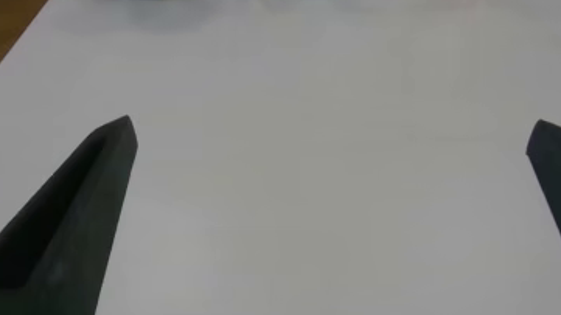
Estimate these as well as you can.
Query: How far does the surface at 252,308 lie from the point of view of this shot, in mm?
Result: Approximately 248 mm.
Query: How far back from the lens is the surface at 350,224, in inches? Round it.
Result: Approximately 11 in.
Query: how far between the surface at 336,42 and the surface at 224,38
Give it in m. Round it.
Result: Approximately 0.10 m.
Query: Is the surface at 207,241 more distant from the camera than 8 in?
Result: Yes.
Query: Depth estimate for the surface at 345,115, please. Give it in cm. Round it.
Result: Approximately 35 cm.
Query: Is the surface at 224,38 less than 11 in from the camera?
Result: No.
